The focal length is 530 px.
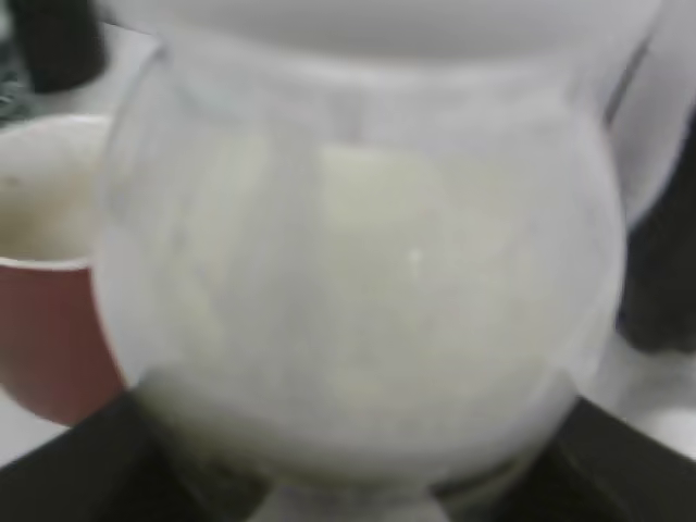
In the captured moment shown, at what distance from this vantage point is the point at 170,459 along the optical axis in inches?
2.82

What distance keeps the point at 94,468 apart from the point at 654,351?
0.812 ft

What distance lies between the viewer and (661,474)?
0.205ft

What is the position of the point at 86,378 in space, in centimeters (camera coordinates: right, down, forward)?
(-8.2, 4.3, 16.7)

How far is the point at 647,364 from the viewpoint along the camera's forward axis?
25.1 centimetres

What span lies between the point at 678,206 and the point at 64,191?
24.8 centimetres

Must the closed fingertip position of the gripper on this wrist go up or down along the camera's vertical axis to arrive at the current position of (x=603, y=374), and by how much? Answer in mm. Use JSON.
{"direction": "down", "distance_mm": 37}

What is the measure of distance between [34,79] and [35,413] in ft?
0.573

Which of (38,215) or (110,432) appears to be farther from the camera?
(38,215)

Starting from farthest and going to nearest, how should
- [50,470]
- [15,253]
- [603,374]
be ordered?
[603,374]
[15,253]
[50,470]

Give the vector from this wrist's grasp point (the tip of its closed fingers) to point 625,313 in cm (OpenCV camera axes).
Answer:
(13.3, 0.9, 13.6)

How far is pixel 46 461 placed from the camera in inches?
2.65

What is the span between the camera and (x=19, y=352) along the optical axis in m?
0.163

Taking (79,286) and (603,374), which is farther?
(603,374)

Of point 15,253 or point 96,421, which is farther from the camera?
point 15,253

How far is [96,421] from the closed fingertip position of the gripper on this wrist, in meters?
0.056

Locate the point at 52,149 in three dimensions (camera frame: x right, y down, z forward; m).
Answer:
(-0.104, -0.032, 0.188)

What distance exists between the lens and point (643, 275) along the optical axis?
24.8 centimetres

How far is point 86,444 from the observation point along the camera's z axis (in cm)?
7.1

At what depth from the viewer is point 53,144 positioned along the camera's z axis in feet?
0.616

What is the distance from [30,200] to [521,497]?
0.599 feet

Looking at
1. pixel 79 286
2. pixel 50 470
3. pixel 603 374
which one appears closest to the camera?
pixel 50 470

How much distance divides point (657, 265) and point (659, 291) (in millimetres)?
12

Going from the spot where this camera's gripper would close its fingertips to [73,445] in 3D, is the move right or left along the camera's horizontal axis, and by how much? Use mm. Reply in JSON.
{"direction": "left", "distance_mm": 35}

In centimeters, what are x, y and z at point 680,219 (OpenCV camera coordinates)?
(14.1, -1.0, 23.1)

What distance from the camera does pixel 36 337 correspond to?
0.157m

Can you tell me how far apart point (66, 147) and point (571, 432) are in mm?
186
